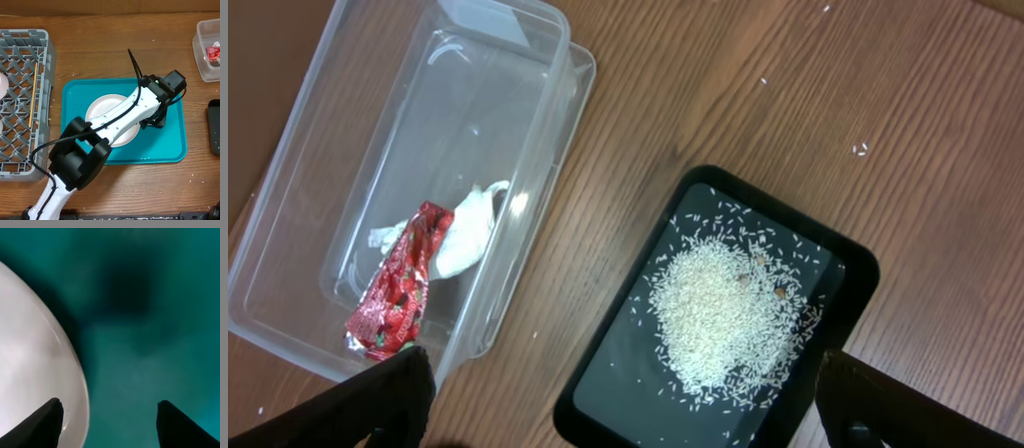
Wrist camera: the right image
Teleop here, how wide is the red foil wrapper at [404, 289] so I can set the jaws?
4 cm
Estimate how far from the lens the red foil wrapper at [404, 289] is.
34 cm
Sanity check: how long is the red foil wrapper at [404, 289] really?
13 cm
